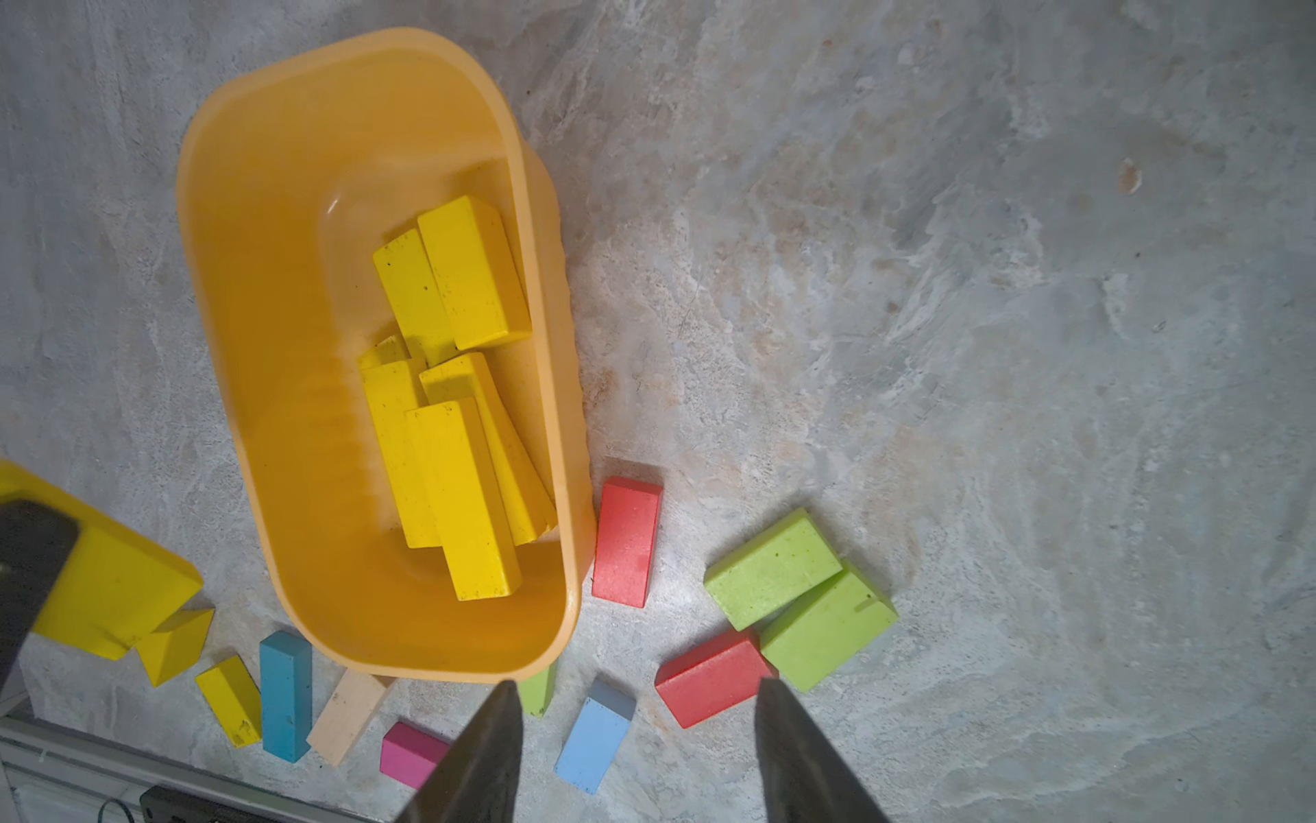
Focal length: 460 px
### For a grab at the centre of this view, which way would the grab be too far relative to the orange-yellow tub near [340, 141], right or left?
right

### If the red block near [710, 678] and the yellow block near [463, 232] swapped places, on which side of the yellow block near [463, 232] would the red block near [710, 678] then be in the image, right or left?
left

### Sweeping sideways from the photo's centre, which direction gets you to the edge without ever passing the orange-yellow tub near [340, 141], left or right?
right

